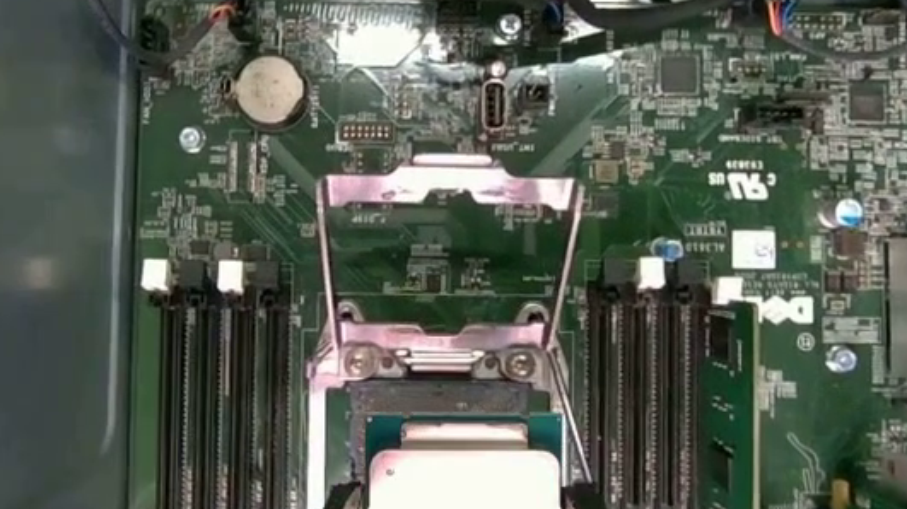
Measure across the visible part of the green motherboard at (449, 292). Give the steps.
Real size ≈ 21.7 cm
Opposite edges: (144, 286), (887, 302)
Size in pixels = √((887 - 144)² + (302 - 286)²) = 743 px
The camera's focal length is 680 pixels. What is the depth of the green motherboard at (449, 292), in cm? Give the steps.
Distance from the camera = focal length · real size / size in pixels = 680 · 21.7 / 743 = 19.9 cm
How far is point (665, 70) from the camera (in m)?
0.20
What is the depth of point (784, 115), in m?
0.20
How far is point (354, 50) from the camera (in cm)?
20.4
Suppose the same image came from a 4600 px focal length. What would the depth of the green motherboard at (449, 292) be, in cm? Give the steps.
Distance from the camera = focal length · real size / size in pixels = 4600 · 21.7 / 743 = 134.3 cm
